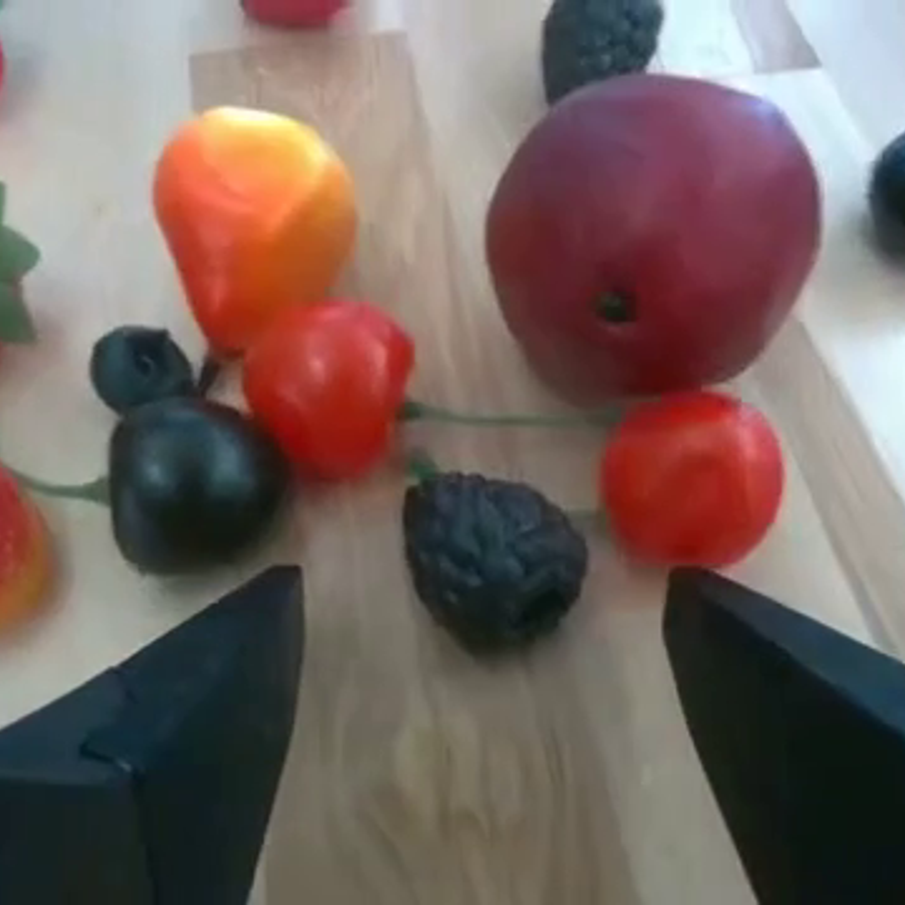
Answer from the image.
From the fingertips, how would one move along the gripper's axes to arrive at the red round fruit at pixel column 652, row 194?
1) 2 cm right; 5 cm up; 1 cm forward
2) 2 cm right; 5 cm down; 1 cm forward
1)
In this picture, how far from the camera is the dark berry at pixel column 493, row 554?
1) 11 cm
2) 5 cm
1)
